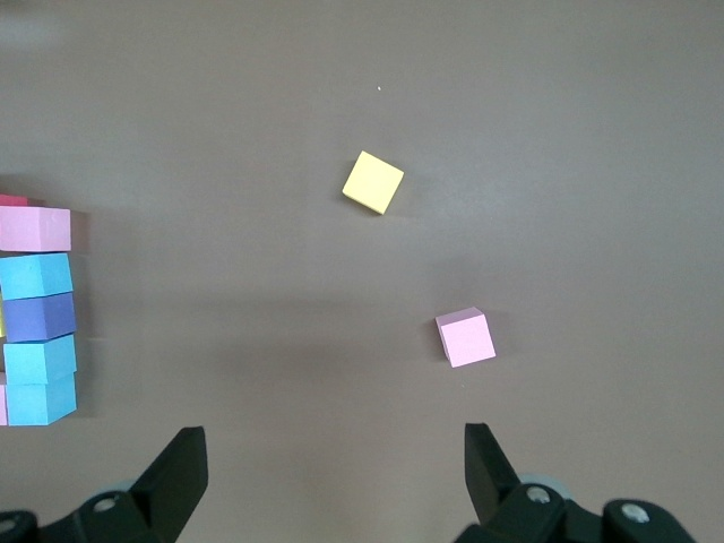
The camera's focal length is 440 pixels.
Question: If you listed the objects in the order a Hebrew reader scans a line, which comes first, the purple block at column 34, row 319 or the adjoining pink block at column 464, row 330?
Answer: The adjoining pink block.

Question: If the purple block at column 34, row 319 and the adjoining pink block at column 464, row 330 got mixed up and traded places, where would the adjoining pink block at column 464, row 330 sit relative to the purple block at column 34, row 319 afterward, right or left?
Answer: Left.

